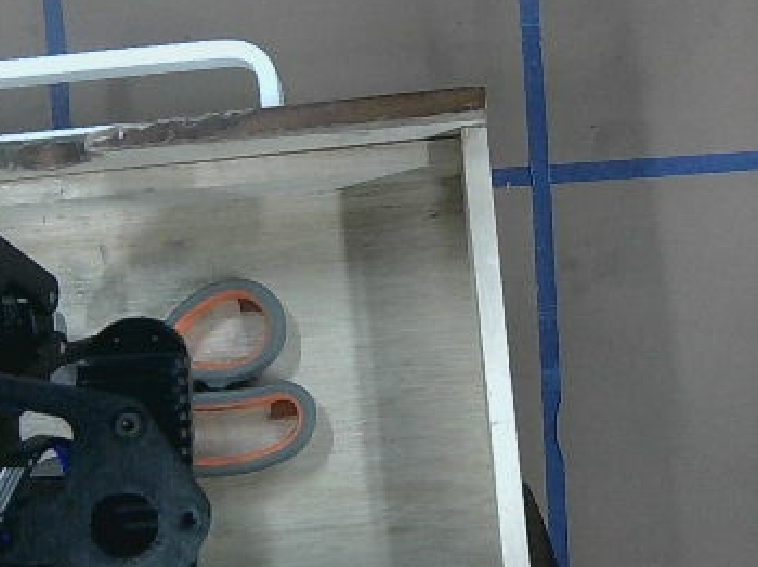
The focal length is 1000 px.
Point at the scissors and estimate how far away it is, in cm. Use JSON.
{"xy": [230, 325], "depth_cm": 41.6}
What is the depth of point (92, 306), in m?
0.416
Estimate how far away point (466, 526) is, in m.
0.411
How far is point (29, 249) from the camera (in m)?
0.417
